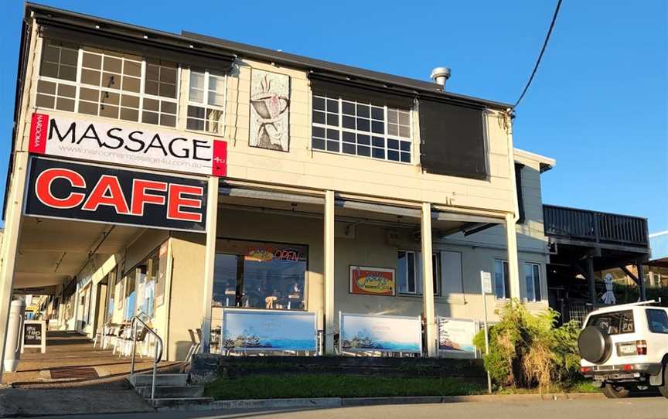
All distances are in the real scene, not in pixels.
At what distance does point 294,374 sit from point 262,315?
1.41 m

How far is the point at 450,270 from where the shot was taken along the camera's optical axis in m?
19.6

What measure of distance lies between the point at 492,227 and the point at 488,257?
983mm

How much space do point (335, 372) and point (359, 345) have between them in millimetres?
1134

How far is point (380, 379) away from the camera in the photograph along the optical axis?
13.1 m

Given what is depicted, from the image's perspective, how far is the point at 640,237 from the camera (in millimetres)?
23203

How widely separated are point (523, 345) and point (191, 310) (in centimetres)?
781

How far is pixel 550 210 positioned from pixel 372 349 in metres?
10.7

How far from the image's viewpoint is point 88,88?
1323 cm

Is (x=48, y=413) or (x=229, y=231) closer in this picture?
(x=48, y=413)

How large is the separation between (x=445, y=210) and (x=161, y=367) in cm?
785

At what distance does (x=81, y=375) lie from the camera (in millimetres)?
12133

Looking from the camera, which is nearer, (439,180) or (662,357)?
(662,357)

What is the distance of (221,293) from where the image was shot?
1641cm

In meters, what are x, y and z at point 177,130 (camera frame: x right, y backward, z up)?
(-3.34, -13.62, 1.69)

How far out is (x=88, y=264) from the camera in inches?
1068

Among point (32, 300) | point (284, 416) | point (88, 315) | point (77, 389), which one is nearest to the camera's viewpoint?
point (284, 416)

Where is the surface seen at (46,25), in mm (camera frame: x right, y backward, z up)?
(-5679, -12578, 3621)

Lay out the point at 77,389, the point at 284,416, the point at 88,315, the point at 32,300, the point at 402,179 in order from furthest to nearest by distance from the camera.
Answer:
the point at 32,300
the point at 88,315
the point at 402,179
the point at 77,389
the point at 284,416

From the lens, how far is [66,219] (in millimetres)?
12195

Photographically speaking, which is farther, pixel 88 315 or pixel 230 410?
pixel 88 315

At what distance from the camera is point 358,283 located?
18.2 meters

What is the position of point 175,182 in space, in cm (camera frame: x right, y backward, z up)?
(-331, -1329, 56)
